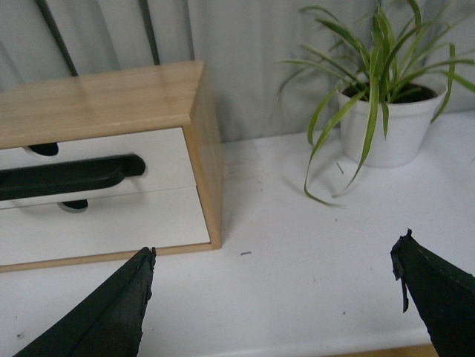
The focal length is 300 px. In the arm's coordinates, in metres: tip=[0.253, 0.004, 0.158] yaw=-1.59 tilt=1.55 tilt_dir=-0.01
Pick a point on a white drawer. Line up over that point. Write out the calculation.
White drawer: pixel (160, 219)
Where the gripper would land: below the image
Offset right in the image ≈ -0.129 m
Offset up in the image ≈ 0.236 m
Image right, in the arm's axes = (cos(yaw), sin(yaw)) = (cos(-1.59), sin(-1.59)) = (-0.019, -1.000)
Image up, in the arm's axes = (-sin(yaw), cos(yaw)) = (1.000, -0.019)
Move = offset right * image right + offset up * image up = -0.129 * (-0.019, -1.000) + 0.236 * (1.000, -0.019) = (0.238, 0.125) m
New position = tip + move = (0.253, 0.004) + (0.238, 0.125) = (0.491, 0.129) m
Length of the move = sqrt(0.238^2 + 0.125^2) = 0.269 m
Lined up to begin with (within 0.02 m)? 0.269 >= 0.02, so no
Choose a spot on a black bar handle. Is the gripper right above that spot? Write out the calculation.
Black bar handle: pixel (93, 174)
Where the gripper would land: below the image
Offset right in the image ≈ -0.176 m
Offset up in the image ≈ 0.204 m
Image right, in the arm's axes = (cos(yaw), sin(yaw)) = (cos(-1.59), sin(-1.59)) = (-0.019, -1.000)
Image up, in the arm's axes = (-sin(yaw), cos(yaw)) = (1.000, -0.019)
Move = offset right * image right + offset up * image up = -0.176 * (-0.019, -1.000) + 0.204 * (1.000, -0.019) = (0.207, 0.172) m
New position = tip + move = (0.253, 0.004) + (0.207, 0.172) = (0.460, 0.176) m
Length of the move = sqrt(0.207^2 + 0.172^2) = 0.269 m
Lined up (within 0.02 m)? 0.269 >= 0.02, so no
